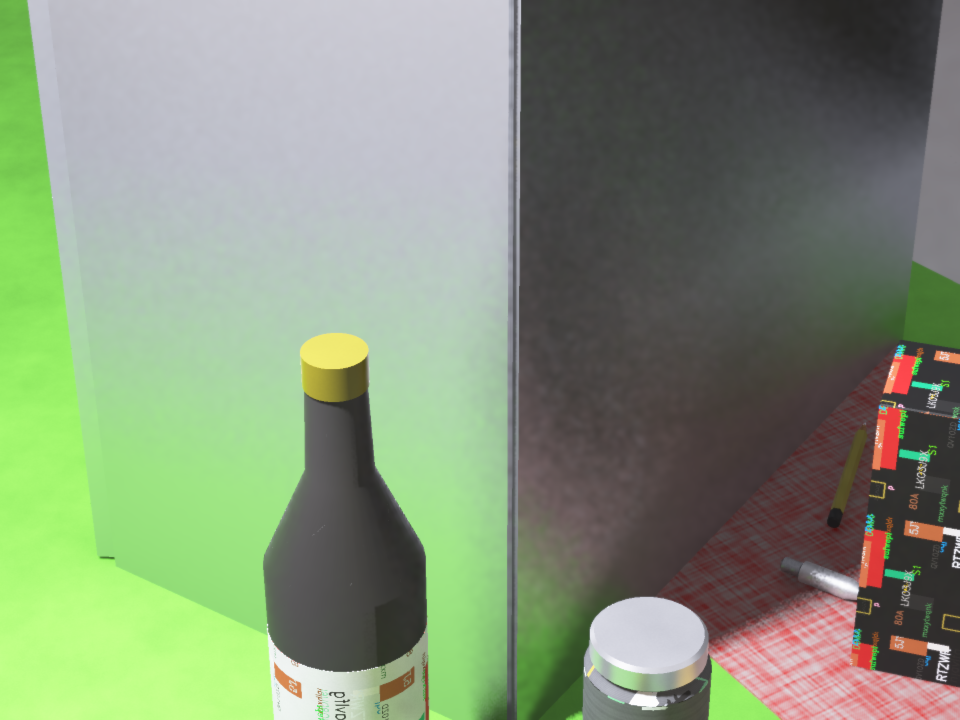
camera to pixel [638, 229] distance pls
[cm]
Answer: 110.3 centimetres
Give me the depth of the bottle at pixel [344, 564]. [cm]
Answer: 96.6 centimetres
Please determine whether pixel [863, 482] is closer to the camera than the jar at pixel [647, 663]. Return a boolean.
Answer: false
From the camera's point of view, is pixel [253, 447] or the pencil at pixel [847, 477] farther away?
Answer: the pencil at pixel [847, 477]
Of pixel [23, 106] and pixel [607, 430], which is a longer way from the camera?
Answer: pixel [23, 106]
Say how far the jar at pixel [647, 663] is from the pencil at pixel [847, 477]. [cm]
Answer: 38.2 centimetres
